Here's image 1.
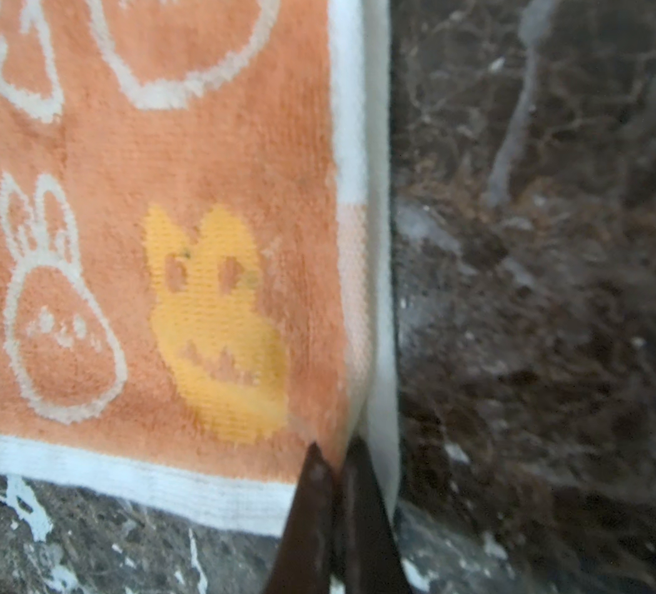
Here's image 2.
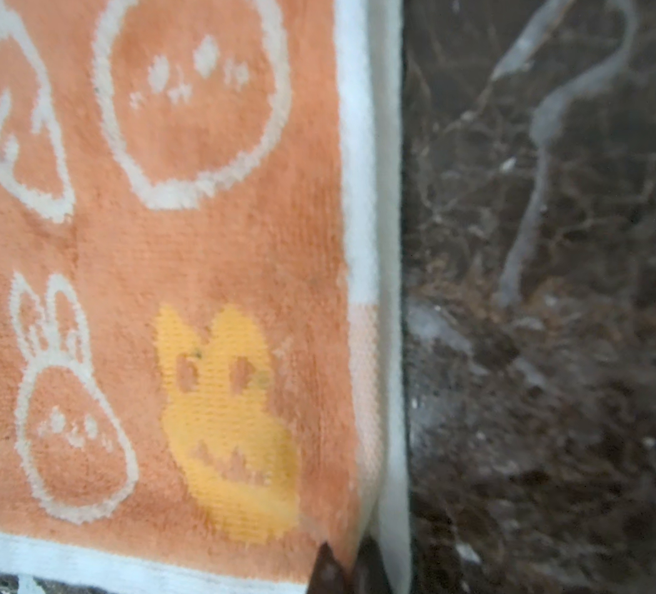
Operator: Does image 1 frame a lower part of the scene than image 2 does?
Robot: yes
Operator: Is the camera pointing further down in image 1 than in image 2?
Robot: yes
